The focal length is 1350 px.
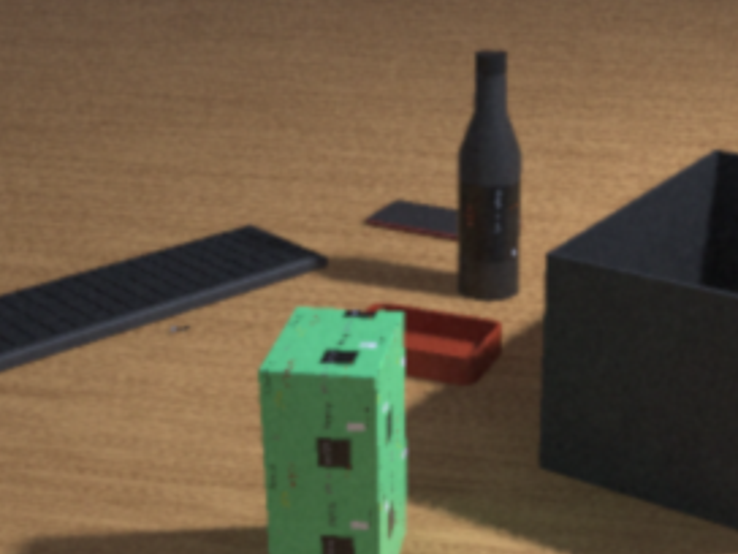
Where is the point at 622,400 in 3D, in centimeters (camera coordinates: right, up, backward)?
(17.6, -8.6, -92.4)

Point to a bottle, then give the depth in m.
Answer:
(489, 188), 1.236 m

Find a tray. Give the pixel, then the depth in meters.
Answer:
(446, 338), 1.198 meters

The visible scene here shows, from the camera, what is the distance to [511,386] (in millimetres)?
1112

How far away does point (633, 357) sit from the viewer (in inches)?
35.71

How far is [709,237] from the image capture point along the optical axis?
1168mm

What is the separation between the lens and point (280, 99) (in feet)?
6.524

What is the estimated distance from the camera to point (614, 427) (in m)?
0.935

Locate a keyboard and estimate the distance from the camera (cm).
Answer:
(120, 297), 126.5 cm

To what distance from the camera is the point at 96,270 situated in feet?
4.362

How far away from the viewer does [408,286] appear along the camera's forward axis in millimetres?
1319

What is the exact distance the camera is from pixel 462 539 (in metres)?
0.904
